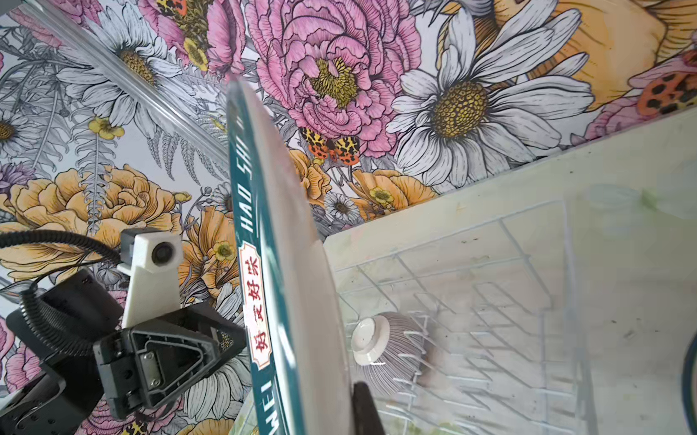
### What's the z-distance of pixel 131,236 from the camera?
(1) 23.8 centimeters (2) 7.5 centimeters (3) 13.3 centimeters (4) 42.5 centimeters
1

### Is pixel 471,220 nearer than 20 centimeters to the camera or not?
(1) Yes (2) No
2

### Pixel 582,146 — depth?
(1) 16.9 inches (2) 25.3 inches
1

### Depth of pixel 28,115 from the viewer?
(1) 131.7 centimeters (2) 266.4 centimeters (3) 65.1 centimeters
3

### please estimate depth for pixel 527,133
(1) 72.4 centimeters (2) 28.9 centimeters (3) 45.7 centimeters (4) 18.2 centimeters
3

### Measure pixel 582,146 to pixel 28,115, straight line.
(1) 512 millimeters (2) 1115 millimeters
2

